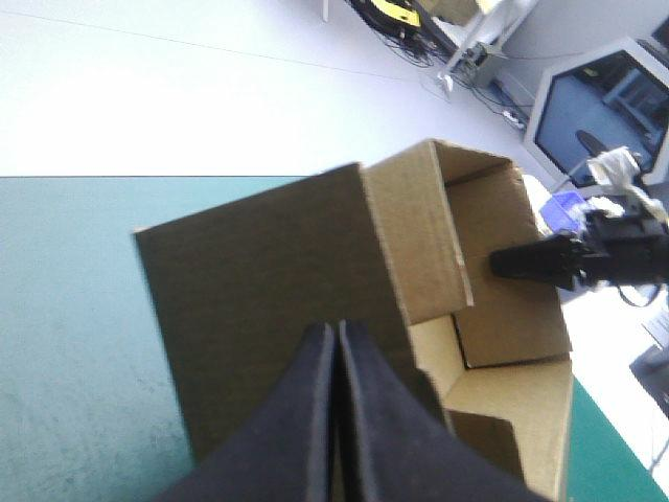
Operator: For this image, determine the depth of point (518, 50).
Robot: 3.93 m
Operator: nearer the camera? point (107, 272) or point (589, 25)
Robot: Point (107, 272)
Operator: If I'm looking through this camera, how far away is point (621, 92)?
Robot: 3.15 m
Operator: From the camera's point of view, is point (512, 15) or point (46, 368) farther away?
Robot: Point (512, 15)
Operator: does point (583, 450) exceed 1 m in distance from the camera
Robot: No
